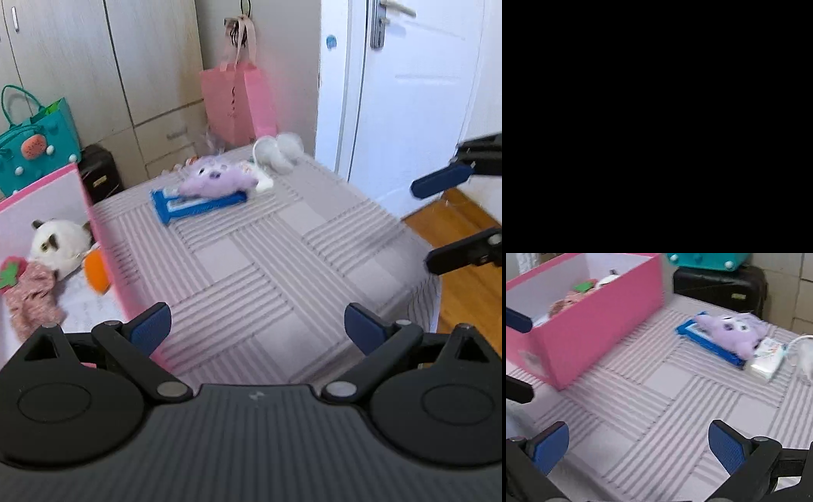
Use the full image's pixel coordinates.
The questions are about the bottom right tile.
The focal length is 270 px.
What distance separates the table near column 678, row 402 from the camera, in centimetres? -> Approx. 35.5 centimetres.
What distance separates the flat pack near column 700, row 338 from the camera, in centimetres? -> Approx. 42.4 centimetres.
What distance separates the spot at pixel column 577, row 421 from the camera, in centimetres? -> Approx. 33.7 centimetres.
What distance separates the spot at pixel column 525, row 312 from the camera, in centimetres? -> Approx. 48.8 centimetres.
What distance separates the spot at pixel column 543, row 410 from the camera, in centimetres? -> Approx. 35.1 centimetres.
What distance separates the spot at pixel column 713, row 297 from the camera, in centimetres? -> Approx. 100.5 centimetres.
